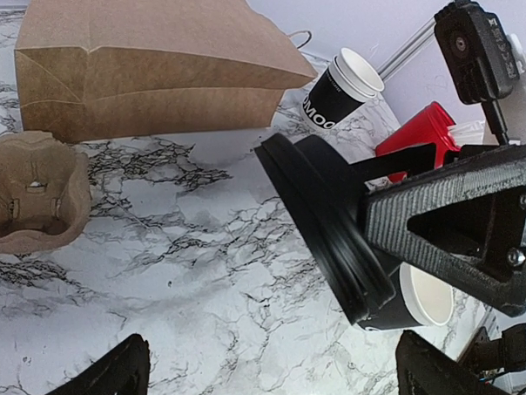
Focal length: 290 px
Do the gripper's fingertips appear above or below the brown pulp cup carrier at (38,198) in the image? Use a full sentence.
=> The gripper's fingertips appear below the brown pulp cup carrier at (38,198) in the image.
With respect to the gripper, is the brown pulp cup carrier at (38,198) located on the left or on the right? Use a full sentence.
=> With the gripper as reference, the brown pulp cup carrier at (38,198) sits to the left.
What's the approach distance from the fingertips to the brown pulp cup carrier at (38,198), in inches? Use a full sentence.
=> Counting only the direction the gripper points, the brown pulp cup carrier at (38,198) is ahead of the jaw tips by 4.9 inches.
